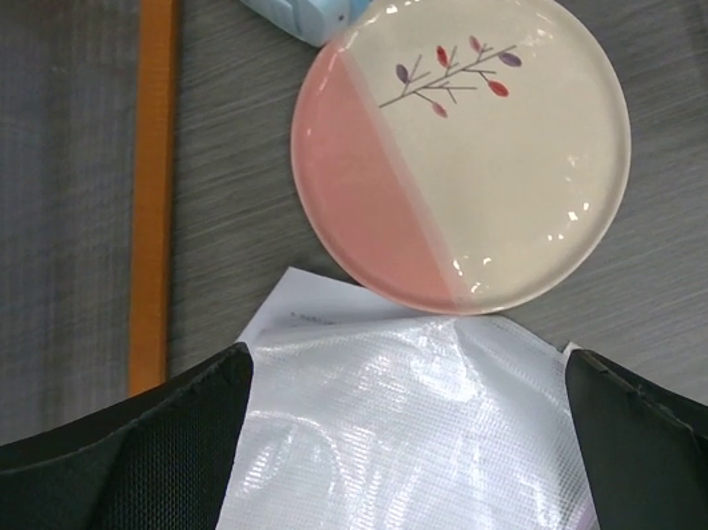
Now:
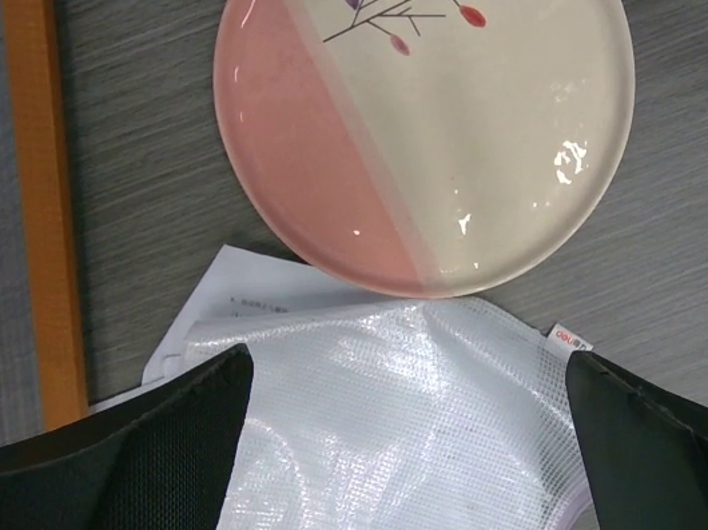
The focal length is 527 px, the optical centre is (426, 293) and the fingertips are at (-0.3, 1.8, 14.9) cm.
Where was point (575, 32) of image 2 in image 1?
[580, 101]
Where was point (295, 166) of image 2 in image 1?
[352, 204]
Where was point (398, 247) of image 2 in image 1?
[435, 271]
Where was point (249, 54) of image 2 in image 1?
[320, 116]
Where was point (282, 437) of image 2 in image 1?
[331, 439]
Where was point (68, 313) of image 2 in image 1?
[159, 321]
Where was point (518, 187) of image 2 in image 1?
[536, 222]
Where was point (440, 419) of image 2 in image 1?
[467, 425]
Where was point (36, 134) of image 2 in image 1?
[150, 176]
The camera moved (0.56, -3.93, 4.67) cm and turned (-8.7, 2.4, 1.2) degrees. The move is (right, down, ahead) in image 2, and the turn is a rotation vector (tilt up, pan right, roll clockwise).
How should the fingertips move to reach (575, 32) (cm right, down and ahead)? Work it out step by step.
In image 1: (580, 101)
Lens distortion: small
Without the rotation = (580, 101) rotated by (8.7, -2.4, -1.2) degrees = (561, 4)
Shift in y = 4 − 32 = -28 px
Pixels from centre = 4 − 293 = -289 px
Depth = (focal length × move down − pixels from centre × move ahead) / shift = (527 × (-3.93) − (-289) × 4.67) / (-28) = (-2071.11 − (-1349.63)) / (-28) = -721.48 / (-28) = 25.8 cm
Right of the camera ≈ 7.4 cm
Down from the camera ≈ -13.0 cm
Offset = (right, down, depth) − fingertips = (7.4, -13.0, 25.8) − (-0.3, 1.8, 14.9) = (7.7, -14.8, 10.9) cm
Between the fingers? no
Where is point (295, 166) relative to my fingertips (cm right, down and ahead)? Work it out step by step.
In image 1: (352, 204)
Lens distortion: small
Without the rotation = (352, 204) rotated by (8.7, -2.4, -1.2) degrees = (323, 120)
Shift in y = 120 − 166 = -46 px
Pixels from centre = 120 − 293 = -173 px
Depth = (focal length × move down − pixels from centre × move ahead) / shift = (527 × (-3.93) − (-173) × 4.67) / (-46) = (-2071.11 − (-807.91)) / (-46) = -1263.2 / (-46) = 27.5 cm
Right of the camera = (x − centre x) × depth / focal length = (295 − 426) × 27.5 / 527 = -6.8 cm
Down from the camera = (y − centre y) × depth / focal length = (166 − 293) × 27.5 / 527 = -6.6 cm
Offset = (right, down, depth) − fingertips = (-6.8, -6.6, 27.5) − (-0.3, 1.8, 14.9) = (-6.5, -8.4, 12.6) cm
Between the fingers? no
